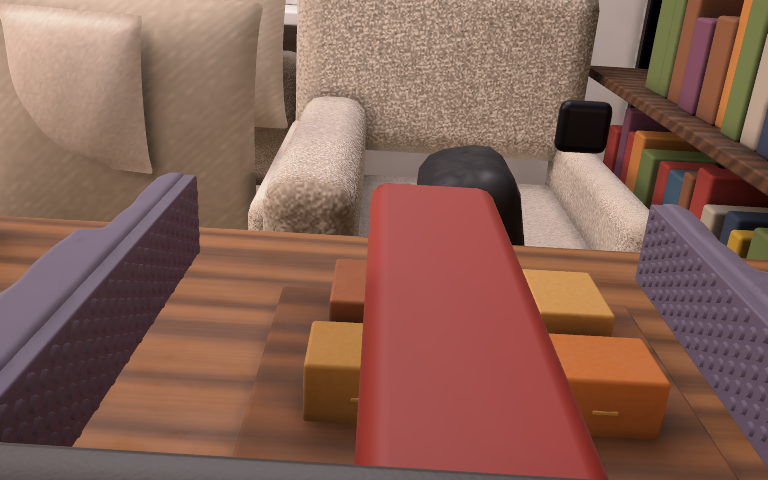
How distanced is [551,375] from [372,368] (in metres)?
0.04

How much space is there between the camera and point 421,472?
0.254ft

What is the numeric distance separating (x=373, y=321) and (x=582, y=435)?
0.182ft

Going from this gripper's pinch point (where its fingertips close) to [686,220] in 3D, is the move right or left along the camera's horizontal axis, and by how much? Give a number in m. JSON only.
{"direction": "right", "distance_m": 0.070}

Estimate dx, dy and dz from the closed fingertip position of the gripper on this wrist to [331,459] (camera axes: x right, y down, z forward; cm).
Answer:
(-4.3, 14.0, 23.4)

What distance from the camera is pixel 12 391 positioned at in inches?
4.19

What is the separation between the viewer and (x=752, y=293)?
15.1 cm

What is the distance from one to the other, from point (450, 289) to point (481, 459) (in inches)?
2.54

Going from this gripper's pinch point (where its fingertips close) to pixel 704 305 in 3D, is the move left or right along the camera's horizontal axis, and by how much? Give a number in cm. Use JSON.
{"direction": "right", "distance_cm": 6.4}

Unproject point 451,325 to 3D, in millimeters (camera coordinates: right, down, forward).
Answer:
(16, 20, 165)

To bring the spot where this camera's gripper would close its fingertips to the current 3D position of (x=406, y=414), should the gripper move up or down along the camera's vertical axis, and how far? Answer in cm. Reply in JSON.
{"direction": "down", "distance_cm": 3.6}

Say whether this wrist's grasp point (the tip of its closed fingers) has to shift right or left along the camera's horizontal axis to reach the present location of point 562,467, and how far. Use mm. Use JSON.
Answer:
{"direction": "right", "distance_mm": 20}

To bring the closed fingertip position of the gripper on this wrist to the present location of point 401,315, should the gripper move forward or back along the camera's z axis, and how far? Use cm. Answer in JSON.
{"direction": "back", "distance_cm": 4.0}

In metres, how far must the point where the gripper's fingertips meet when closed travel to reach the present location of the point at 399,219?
0.02

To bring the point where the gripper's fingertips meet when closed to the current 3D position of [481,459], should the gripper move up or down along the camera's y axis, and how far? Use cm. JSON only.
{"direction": "down", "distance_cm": 4.1}

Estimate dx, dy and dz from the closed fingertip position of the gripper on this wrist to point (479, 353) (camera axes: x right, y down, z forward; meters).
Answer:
(0.010, 0.028, -0.054)

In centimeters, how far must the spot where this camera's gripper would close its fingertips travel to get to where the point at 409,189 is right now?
4.8

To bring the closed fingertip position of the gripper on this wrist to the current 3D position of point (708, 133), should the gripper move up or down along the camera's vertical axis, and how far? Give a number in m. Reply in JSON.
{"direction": "up", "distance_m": 0.208}

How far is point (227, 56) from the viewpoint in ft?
5.12

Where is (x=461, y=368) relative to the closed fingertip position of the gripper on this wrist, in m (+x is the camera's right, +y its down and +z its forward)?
(0.005, 0.030, -0.060)
